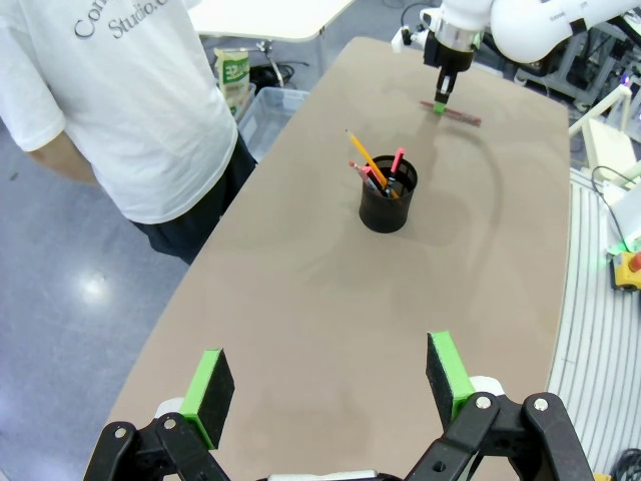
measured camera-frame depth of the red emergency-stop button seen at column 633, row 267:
60 centimeters
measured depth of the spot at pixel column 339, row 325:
52 centimeters
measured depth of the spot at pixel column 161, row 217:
74 centimeters
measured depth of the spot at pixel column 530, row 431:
8 centimeters
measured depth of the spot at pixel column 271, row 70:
212 centimeters
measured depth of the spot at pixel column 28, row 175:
203 centimeters
